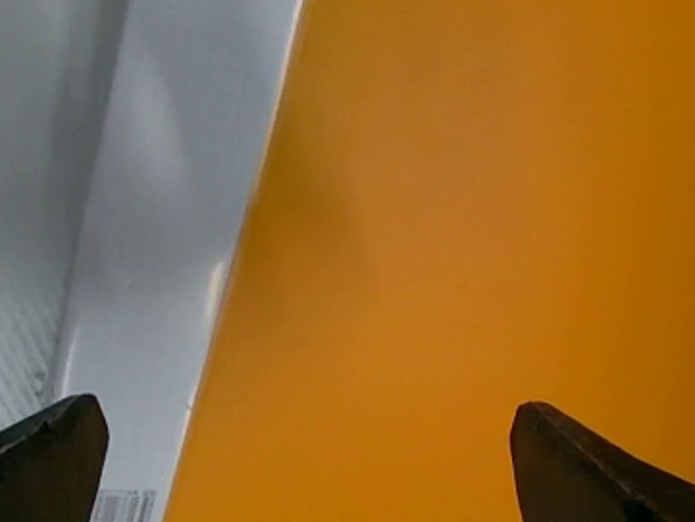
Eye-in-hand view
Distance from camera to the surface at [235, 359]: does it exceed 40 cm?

nope

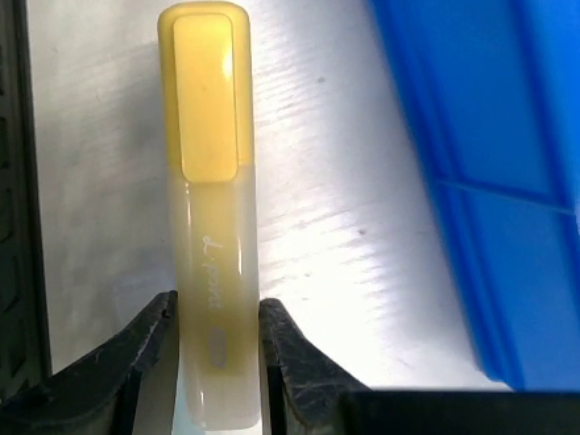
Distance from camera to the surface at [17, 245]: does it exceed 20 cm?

nope

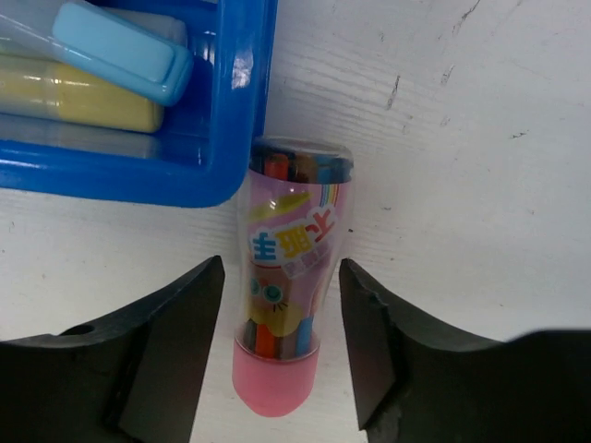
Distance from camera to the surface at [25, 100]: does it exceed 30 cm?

nope

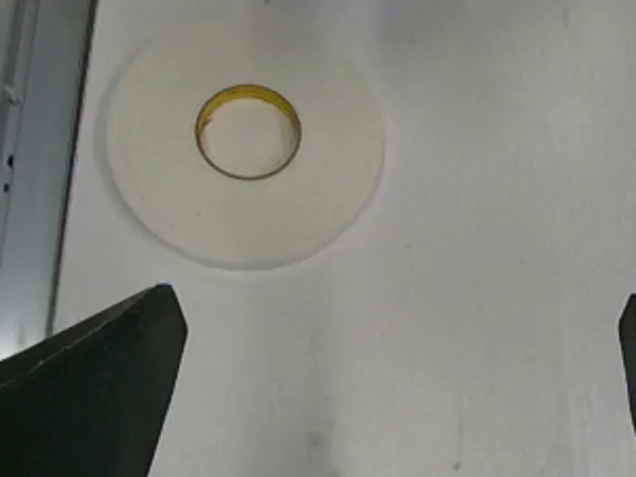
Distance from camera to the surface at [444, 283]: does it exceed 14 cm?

yep

